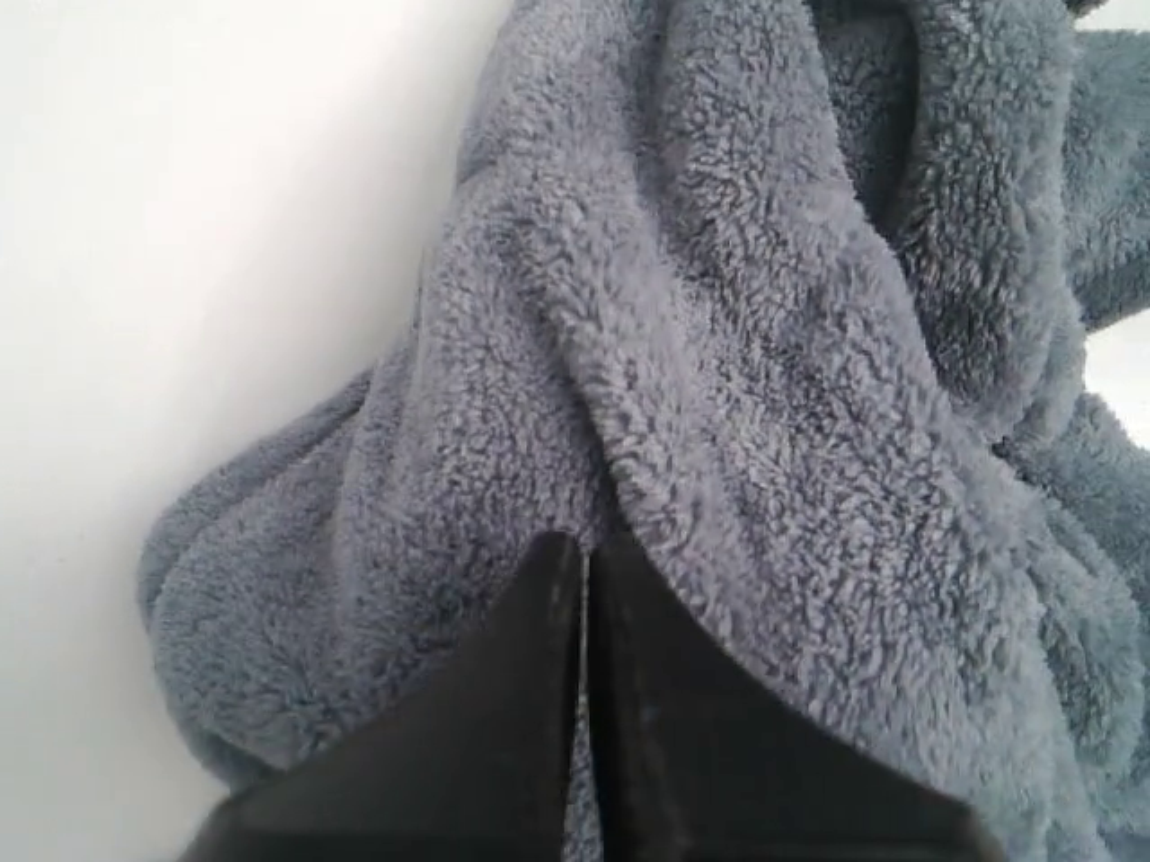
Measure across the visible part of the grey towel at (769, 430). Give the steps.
Actual size ≈ 20.4 cm
Endpoints: (284, 430), (1120, 430)
Size in pixels = 1120 - 284 = 836 px
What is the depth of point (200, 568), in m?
0.194
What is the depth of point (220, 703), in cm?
17.8
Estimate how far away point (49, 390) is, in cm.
24.8
